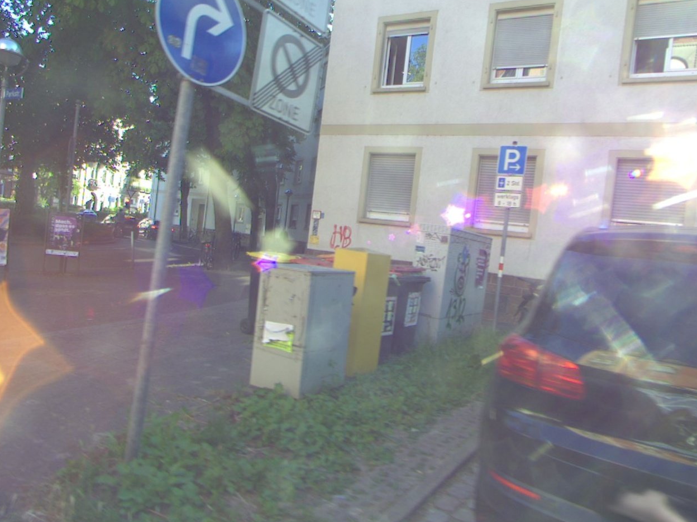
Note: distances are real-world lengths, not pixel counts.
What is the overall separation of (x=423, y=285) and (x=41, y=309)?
5.11 m

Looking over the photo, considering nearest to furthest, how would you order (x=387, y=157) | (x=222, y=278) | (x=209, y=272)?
(x=387, y=157) → (x=222, y=278) → (x=209, y=272)

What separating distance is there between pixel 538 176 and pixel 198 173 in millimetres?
39309

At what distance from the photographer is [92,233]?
26401mm

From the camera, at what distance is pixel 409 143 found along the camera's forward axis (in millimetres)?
12737

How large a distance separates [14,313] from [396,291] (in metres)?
4.77

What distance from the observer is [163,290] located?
10.5m

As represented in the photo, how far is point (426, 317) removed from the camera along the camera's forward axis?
7.56 meters

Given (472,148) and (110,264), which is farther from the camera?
(110,264)

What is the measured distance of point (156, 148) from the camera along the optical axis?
44684mm

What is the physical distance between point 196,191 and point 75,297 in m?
43.7

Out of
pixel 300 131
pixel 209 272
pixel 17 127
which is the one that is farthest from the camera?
pixel 17 127

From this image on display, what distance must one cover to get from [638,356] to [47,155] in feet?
92.2

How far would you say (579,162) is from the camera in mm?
10893

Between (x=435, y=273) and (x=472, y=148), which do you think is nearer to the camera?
(x=435, y=273)

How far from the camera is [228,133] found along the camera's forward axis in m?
13.3

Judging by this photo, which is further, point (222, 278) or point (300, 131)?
point (222, 278)

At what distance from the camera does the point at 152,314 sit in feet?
25.6

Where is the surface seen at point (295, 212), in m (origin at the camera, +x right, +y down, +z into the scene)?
(-3.79, -3.33, 39.01)

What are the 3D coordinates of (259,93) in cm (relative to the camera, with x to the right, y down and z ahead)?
(-53, -95, 324)

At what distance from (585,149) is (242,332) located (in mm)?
7630

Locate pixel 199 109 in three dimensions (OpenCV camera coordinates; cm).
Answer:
(-352, -346, 1287)

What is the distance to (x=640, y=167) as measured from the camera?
414 inches
